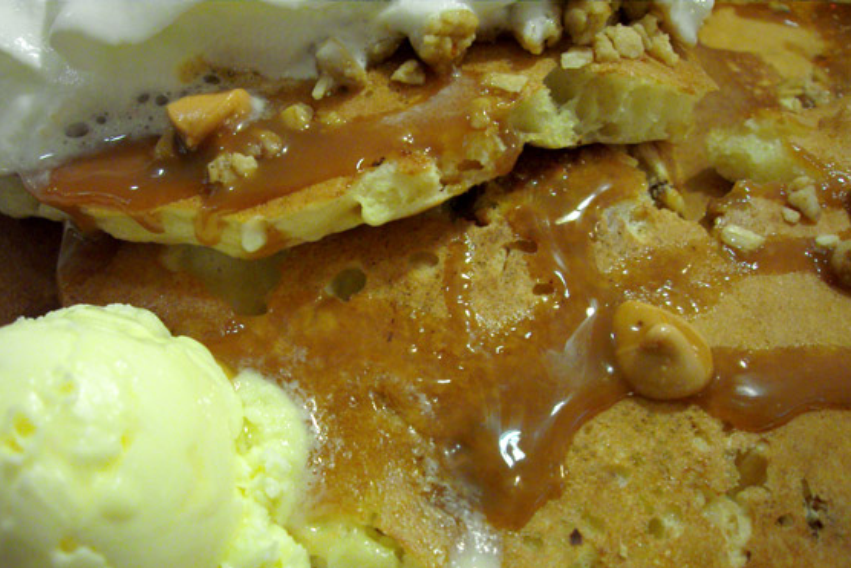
how far between the pancake at (375, 146) and the scoop of butter at (97, 478)
About 0.050m
Estimate the camera's range to the butterscotch chip at (660, 352).
About 0.144m
In the actual world, the spot at (401, 86) is how far from the butterscotch chip at (660, 352)?
About 0.044m
What is the distance between the camera and the pancake at (375, 146)?
About 0.148m
depth from camera for the spot at (20, 138)
About 0.155m
